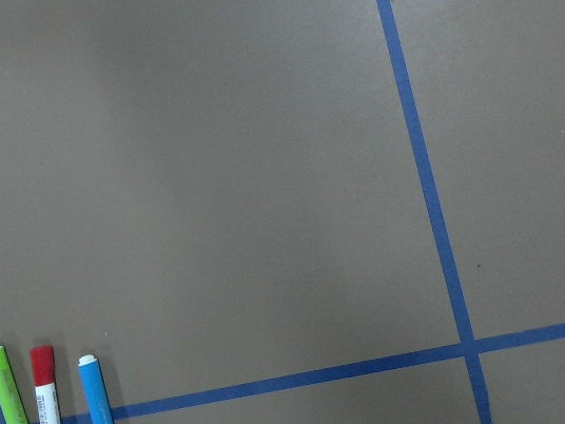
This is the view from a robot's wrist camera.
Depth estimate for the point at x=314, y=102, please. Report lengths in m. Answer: Close to 0.388m.
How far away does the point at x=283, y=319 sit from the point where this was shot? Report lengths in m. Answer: Looks like 0.383m.
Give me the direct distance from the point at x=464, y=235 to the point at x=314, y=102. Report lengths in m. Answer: Straight line: 0.154m.
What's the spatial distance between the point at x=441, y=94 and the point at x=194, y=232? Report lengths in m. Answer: About 0.223m, straight-line.
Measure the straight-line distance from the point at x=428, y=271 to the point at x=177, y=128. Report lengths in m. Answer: My estimate is 0.232m.
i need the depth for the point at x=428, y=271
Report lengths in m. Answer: 0.366m, roughly.
